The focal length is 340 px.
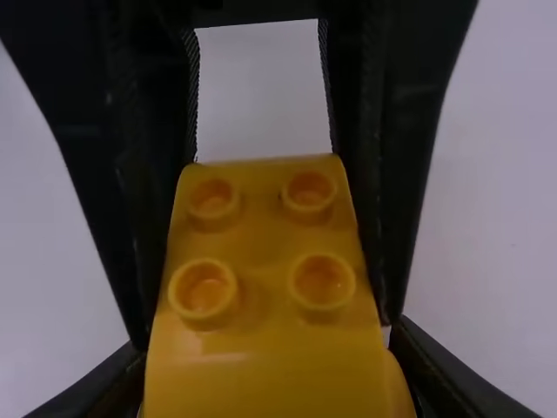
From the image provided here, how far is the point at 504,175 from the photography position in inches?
5.48

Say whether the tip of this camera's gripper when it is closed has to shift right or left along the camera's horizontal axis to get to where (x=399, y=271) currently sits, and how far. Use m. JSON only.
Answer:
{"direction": "right", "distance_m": 0.018}

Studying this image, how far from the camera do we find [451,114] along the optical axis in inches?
6.48

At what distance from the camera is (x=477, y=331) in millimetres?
103

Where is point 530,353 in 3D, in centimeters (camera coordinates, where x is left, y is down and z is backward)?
(-7.3, 4.1, -9.8)

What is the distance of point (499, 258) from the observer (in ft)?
0.384

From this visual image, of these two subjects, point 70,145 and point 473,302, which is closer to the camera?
point 70,145

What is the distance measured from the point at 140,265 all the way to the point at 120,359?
0.095 feet

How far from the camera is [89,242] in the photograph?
134mm

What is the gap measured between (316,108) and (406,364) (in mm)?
133

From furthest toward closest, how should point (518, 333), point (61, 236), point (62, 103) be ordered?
point (61, 236) → point (518, 333) → point (62, 103)

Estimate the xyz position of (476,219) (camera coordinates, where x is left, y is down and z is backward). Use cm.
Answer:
(-7.4, 0.3, -12.7)

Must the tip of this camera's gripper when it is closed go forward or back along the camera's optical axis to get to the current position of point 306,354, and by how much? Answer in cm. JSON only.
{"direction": "back", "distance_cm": 4.3}

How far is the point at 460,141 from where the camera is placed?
153 millimetres

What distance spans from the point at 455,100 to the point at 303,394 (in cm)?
16.9

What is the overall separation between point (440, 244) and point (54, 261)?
145 mm

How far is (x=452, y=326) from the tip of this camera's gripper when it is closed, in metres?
0.053

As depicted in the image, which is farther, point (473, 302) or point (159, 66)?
point (473, 302)

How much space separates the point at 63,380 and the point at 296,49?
203 millimetres

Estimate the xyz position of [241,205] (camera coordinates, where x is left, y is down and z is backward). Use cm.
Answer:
(0.7, -0.1, -6.2)

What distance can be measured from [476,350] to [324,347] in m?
0.073

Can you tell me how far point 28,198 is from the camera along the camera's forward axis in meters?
0.151

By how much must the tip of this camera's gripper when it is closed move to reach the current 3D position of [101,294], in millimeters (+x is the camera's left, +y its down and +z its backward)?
(64, -6, -25)

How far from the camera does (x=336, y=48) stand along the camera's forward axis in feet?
0.261

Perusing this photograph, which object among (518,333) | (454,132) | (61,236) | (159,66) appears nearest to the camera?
(159,66)

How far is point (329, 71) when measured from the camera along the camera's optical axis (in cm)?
8.0

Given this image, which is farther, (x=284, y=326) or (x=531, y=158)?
(x=531, y=158)
